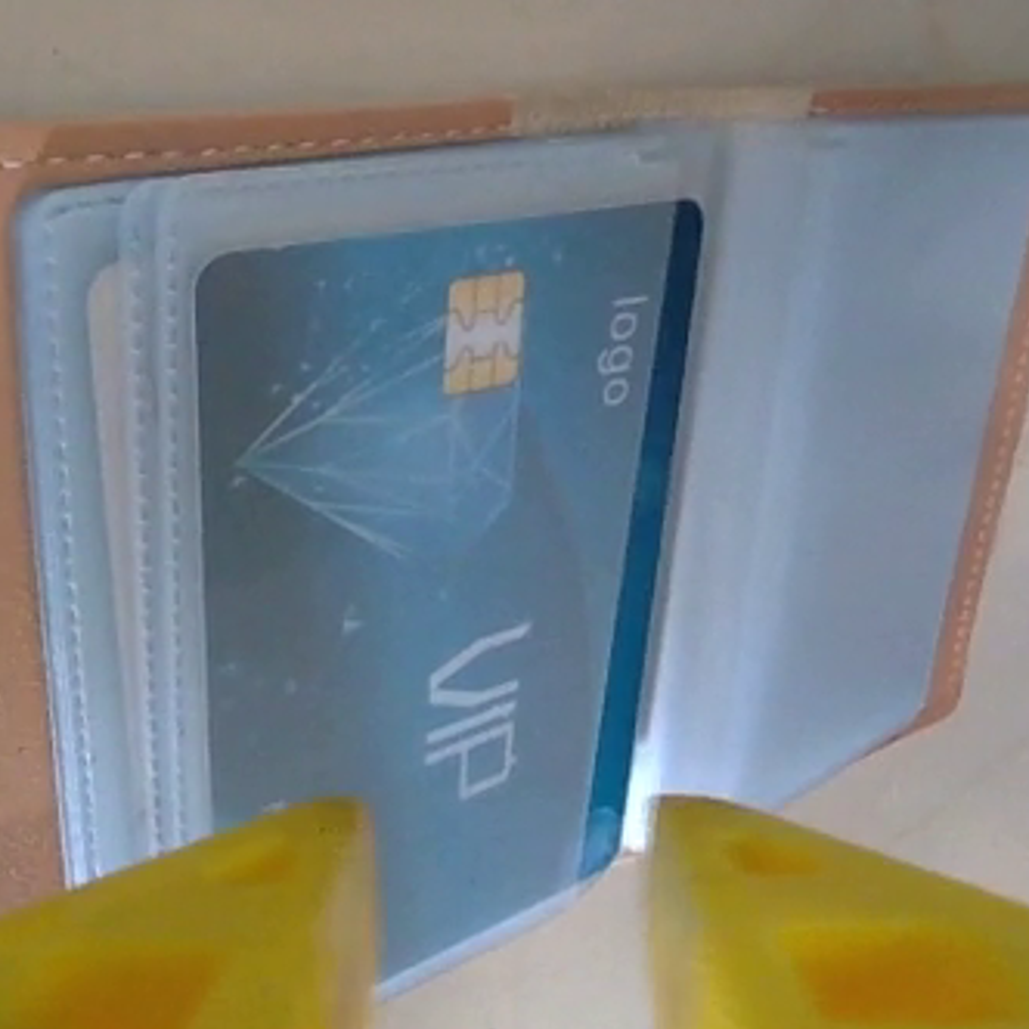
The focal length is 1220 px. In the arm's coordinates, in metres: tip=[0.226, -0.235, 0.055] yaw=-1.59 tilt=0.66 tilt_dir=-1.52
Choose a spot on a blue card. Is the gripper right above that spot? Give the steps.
Blue card: at (426, 562)
Going straight down, the gripper lands at: (307, 670)
Gap right in the picture: about 0.014 m
Gap up in the picture: about 0.006 m
Picture right, in the arm's axes = (cos(yaw), sin(yaw)) = (cos(-1.59), sin(-1.59)) = (-0.019, -1.000)
Picture up, in the arm's axes = (-sin(yaw), cos(yaw)) = (1.000, -0.019)
Move = gap right * picture right + gap up * picture up = 0.014 * (-0.019, -1.000) + 0.006 * (1.000, -0.019) = (0.006, -0.014) m
New position = tip + move = (0.226, -0.235) + (0.006, -0.014) = (0.232, -0.249) m
Length of the move = sqrt(0.006^2 + (-0.014)^2) = 0.015 m
Lined up (within 0.02 m)? 0.015 < 0.02, so yes
